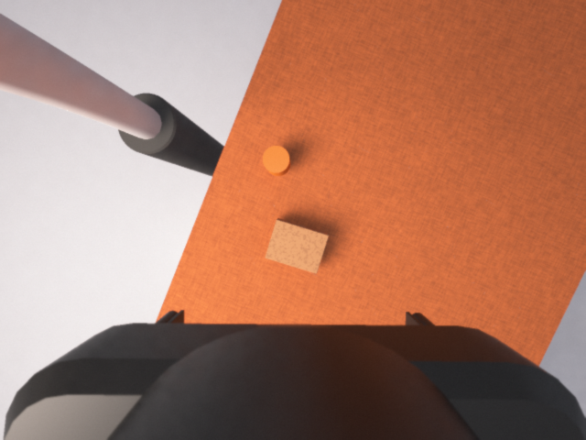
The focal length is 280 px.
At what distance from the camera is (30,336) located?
116.9cm

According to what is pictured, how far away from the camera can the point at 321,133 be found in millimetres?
428

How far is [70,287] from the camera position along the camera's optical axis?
3.785 feet

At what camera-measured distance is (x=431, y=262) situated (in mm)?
434

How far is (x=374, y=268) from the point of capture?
437mm

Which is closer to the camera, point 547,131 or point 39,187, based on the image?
point 547,131

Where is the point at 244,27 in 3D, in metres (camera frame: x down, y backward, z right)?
(-0.745, -1.081, -0.190)

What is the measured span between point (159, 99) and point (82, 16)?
111.5 centimetres

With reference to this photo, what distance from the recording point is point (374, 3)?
41.6cm

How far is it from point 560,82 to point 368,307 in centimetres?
44.3

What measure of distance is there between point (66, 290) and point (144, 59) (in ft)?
3.249

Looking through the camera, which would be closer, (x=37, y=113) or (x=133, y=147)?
(x=133, y=147)

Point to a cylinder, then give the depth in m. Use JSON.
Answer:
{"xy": [276, 160], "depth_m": 0.388}

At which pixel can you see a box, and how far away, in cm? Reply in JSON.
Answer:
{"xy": [297, 246], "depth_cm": 39.9}

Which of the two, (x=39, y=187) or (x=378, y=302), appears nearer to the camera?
(x=378, y=302)

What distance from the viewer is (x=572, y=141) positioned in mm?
420

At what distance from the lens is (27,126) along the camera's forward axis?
1.122 meters

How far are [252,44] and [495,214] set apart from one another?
1051 millimetres

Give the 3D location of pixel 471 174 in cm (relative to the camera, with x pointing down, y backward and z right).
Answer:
(-6.9, -42.6, 27.2)
